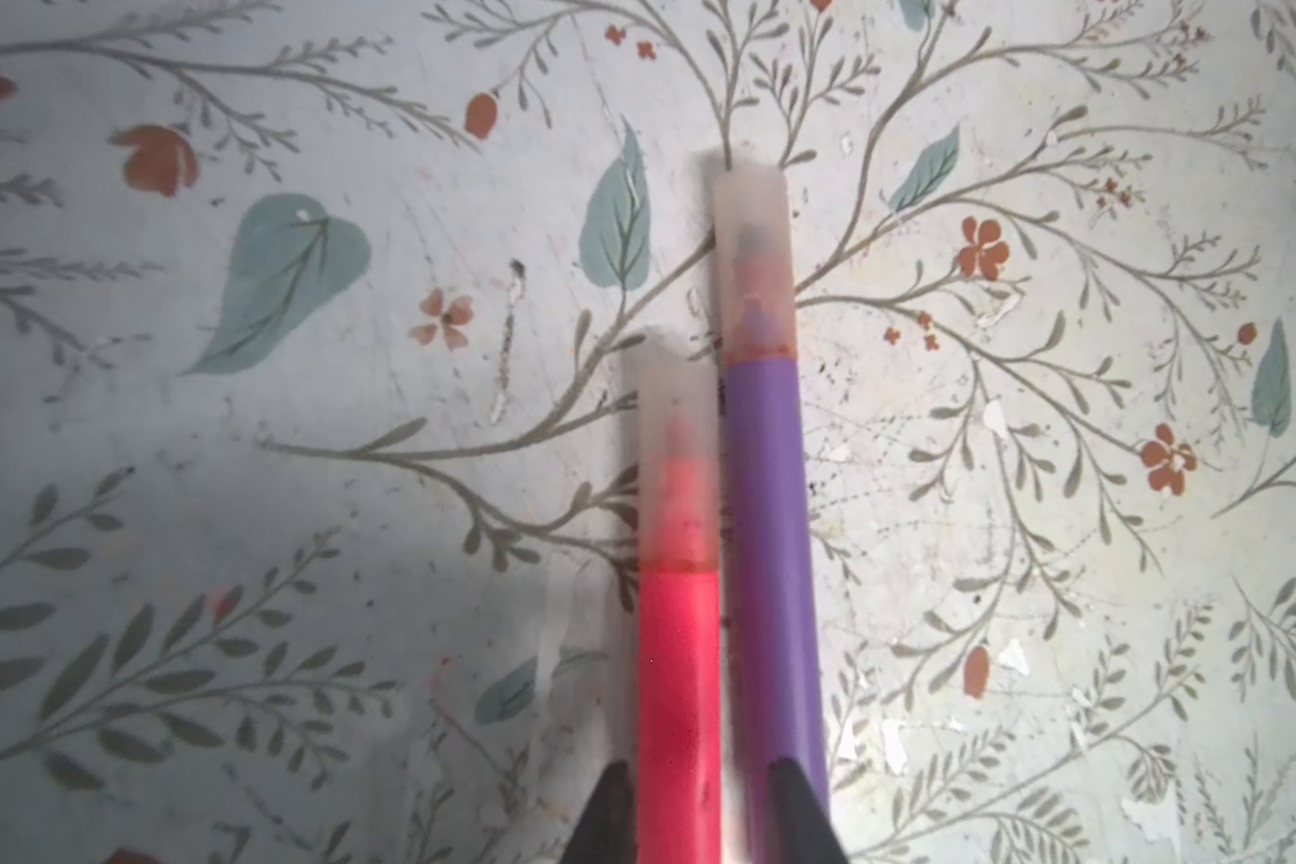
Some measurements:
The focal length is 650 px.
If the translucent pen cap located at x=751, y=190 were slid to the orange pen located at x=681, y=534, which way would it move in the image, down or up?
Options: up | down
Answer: down
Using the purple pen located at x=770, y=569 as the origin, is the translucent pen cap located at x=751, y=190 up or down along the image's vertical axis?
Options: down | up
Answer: up
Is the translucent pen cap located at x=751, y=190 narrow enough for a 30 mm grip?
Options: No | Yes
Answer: Yes
